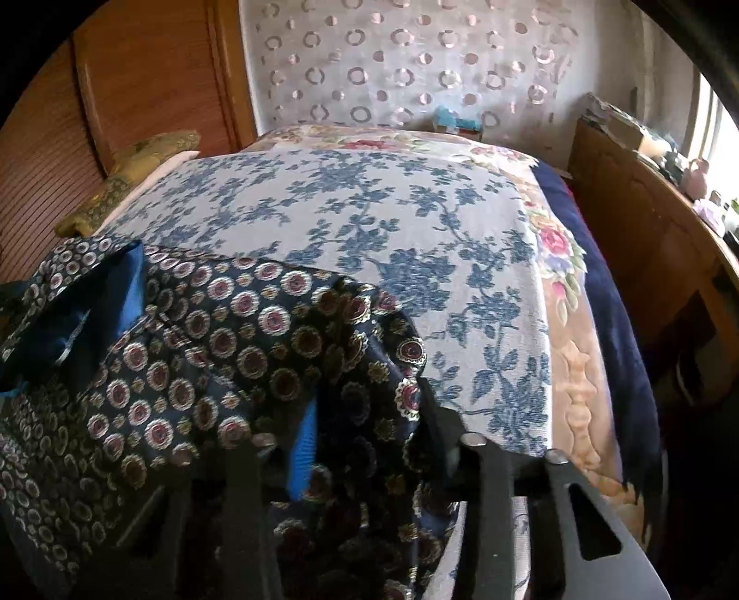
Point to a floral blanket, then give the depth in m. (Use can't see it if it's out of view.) <568, 323>, 0.44 metres
